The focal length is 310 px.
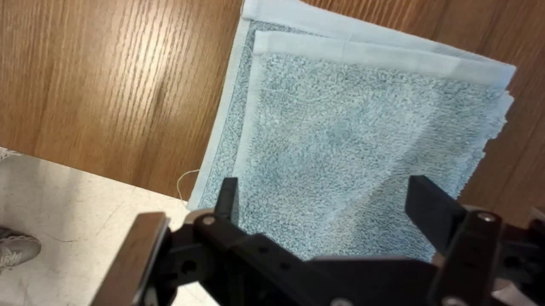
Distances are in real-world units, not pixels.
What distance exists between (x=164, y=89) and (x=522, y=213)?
288mm

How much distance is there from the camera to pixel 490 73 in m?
0.214

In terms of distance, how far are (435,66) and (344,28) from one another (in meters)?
0.068

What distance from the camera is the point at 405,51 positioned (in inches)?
8.29

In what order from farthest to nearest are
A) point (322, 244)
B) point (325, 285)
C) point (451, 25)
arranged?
point (322, 244)
point (451, 25)
point (325, 285)

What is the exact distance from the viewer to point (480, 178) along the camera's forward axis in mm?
238

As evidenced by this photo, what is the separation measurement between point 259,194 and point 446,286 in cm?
17.4

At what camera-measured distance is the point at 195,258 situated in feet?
0.344

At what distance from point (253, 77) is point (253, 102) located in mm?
17

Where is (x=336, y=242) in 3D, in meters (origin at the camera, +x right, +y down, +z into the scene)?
(0.051, 0.072, 0.254)

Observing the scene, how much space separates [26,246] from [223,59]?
1.136m

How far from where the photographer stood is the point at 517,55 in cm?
21.2

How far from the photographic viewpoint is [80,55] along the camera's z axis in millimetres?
209

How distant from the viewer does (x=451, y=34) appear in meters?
0.208

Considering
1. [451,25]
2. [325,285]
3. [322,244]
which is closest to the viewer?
[325,285]

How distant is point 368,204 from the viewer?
24.1 cm

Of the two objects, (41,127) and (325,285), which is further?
(41,127)

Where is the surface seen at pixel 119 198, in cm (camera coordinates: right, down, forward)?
(-48.4, 14.0, 98.4)

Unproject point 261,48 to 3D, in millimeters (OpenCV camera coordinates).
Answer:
(-8, -71, 209)

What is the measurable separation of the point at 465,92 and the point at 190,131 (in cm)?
19.4

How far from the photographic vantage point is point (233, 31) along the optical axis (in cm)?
20.6

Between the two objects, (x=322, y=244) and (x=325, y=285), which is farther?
(x=322, y=244)
